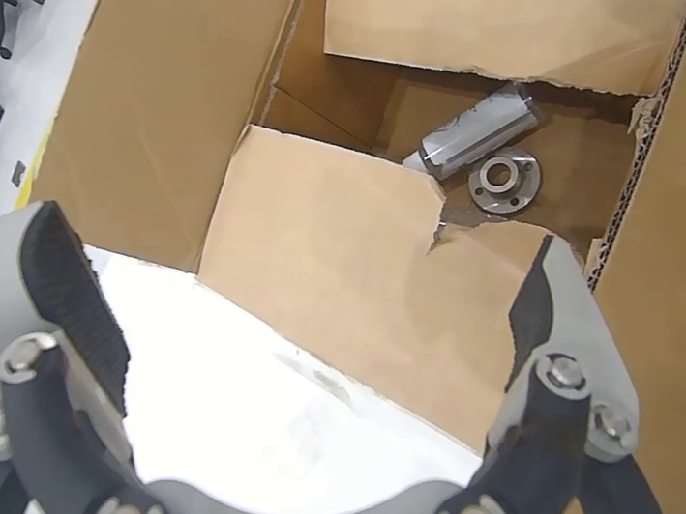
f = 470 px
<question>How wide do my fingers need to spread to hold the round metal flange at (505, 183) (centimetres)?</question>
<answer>5.7</answer>
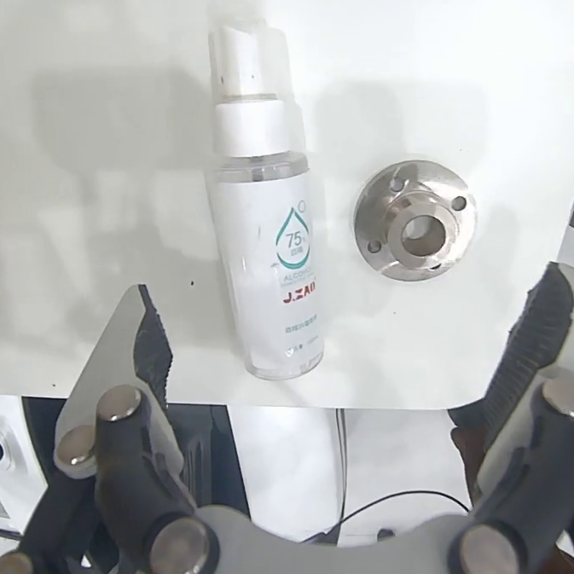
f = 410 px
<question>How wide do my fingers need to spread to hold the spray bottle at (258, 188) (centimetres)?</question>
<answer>3.7</answer>
